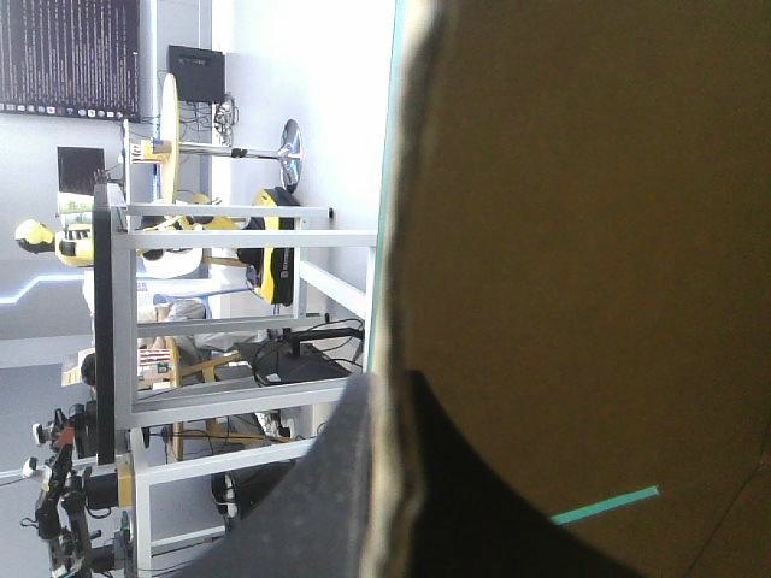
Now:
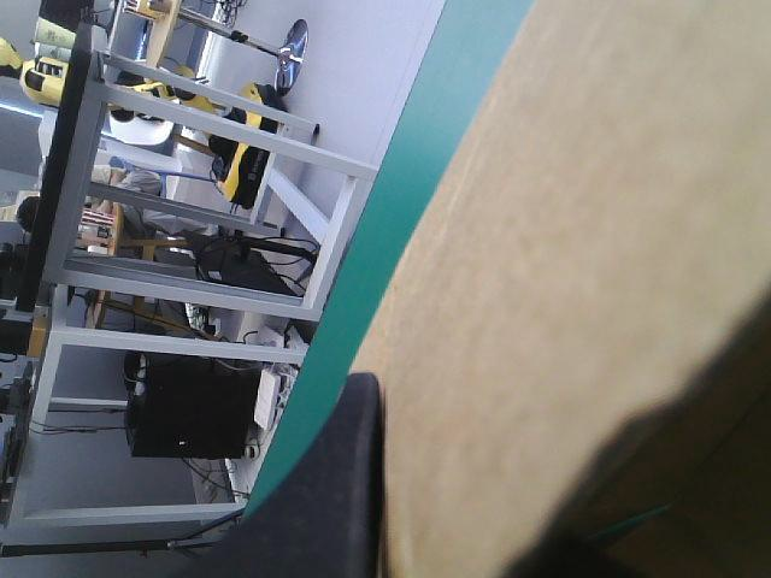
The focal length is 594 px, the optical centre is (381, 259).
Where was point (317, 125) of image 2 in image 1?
[330, 209]
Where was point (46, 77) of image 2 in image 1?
[77, 242]
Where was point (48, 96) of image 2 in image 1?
[84, 258]
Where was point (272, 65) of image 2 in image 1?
[276, 168]
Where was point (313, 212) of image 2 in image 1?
[349, 290]
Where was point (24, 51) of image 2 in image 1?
[53, 225]
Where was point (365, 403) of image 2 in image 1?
on the gripper
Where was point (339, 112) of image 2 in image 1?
[346, 191]
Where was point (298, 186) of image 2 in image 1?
[328, 270]
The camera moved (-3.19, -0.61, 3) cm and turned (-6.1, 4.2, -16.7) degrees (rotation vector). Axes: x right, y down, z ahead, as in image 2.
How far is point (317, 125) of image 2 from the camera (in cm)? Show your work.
In image 1: (330, 209)
Lens distortion: small
Corrected for the turn = (330, 209) rotated by (6.1, -4.2, 16.7) degrees = (311, 125)
Disparity in x = 311 - 317 = -6 px, too small to triangulate
Estimated depth ≈ 286.5 cm
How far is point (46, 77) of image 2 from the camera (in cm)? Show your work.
In image 1: (77, 242)
Lens distortion: small
Corrected for the turn = (77, 242) rotated by (6.1, -4.2, 16.7) degrees = (43, 78)
Disparity in x = 43 - 46 = -3 px, too small to triangulate
Estimated depth ≈ 260.1 cm
